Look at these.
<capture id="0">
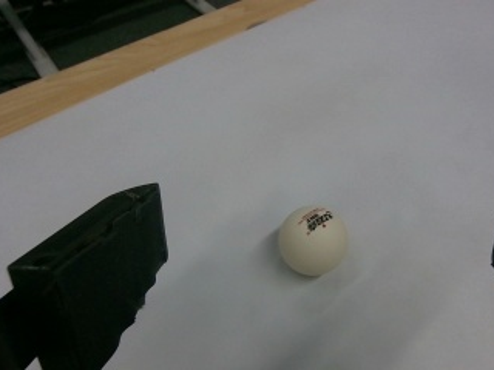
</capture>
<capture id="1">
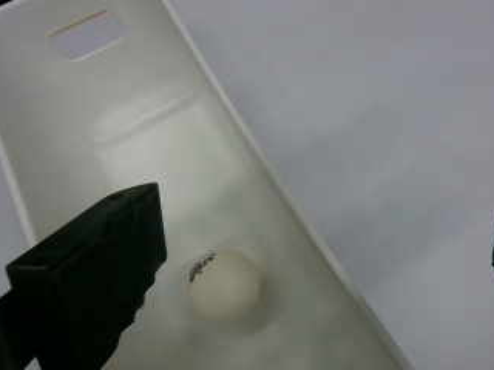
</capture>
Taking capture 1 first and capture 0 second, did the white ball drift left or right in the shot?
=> right
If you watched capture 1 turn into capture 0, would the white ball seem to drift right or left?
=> right
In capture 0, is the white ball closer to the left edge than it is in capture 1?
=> no
